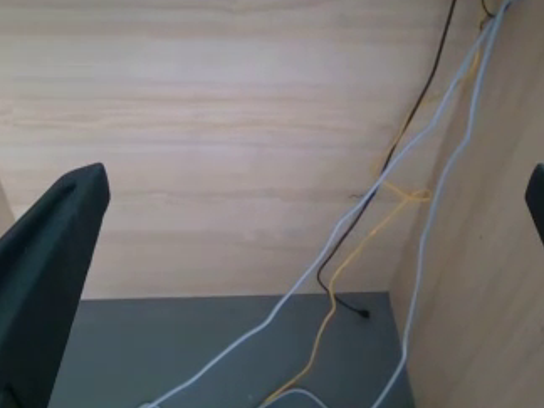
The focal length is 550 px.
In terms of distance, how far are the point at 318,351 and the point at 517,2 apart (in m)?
0.69

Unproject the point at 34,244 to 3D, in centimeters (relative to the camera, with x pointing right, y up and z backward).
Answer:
(-4.4, -0.8, -10.3)

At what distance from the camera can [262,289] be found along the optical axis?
1.12 m

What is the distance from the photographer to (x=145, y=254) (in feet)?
3.31

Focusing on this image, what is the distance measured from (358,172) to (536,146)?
314 millimetres

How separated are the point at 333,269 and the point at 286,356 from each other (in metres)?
0.19

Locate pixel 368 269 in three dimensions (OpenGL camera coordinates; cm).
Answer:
(19.2, -13.4, -107.9)

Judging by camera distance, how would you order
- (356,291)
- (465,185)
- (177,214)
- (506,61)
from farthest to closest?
(356,291), (177,214), (465,185), (506,61)

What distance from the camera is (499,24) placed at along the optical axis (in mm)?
681

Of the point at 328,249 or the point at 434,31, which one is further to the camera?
the point at 328,249

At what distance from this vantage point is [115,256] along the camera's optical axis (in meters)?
1.01

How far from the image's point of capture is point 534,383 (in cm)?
64.2

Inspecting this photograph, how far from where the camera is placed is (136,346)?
3.412 ft

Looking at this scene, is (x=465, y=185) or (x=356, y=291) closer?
(x=465, y=185)

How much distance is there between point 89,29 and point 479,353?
0.68 m

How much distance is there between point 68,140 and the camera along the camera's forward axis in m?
0.80

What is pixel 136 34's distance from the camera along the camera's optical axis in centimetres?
68.7

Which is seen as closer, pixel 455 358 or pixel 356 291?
pixel 455 358

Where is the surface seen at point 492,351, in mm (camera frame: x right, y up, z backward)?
(300, -203, -735)

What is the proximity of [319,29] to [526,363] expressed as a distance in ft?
1.59

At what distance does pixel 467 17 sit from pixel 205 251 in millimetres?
588

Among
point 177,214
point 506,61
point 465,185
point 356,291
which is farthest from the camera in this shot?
point 356,291

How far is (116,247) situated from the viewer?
98.8 centimetres
